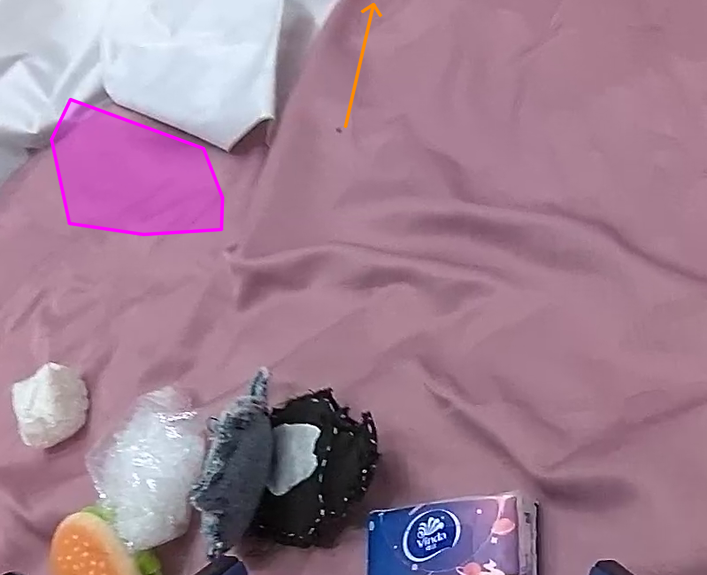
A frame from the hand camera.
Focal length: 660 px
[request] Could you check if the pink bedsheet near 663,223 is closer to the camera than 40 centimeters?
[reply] yes
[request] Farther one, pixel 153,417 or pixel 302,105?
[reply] pixel 302,105
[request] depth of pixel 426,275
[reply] 25.9 centimeters
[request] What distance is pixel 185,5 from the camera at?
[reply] 54.5 centimeters
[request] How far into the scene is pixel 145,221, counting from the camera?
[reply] 40.4 centimeters
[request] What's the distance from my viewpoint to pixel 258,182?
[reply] 34.3 centimeters
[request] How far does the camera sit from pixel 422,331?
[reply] 24.6 centimeters
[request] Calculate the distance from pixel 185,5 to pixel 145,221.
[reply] 25.5 centimeters
